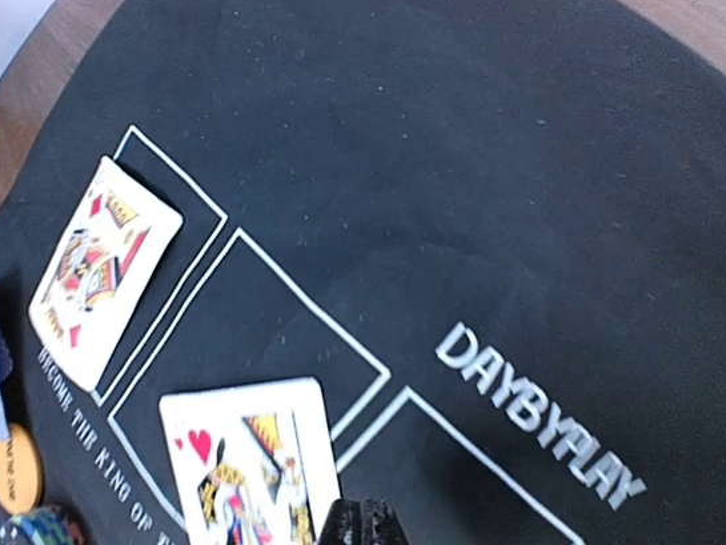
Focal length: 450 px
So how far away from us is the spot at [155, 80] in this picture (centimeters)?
17.2 centimeters
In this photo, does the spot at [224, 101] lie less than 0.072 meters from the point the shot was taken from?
no
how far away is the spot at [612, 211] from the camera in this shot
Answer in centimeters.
11.5 centimeters
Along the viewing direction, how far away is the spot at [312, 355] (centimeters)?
13.5 centimeters
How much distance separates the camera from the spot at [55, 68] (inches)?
8.9 inches
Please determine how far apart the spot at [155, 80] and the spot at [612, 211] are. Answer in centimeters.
18.4 centimeters
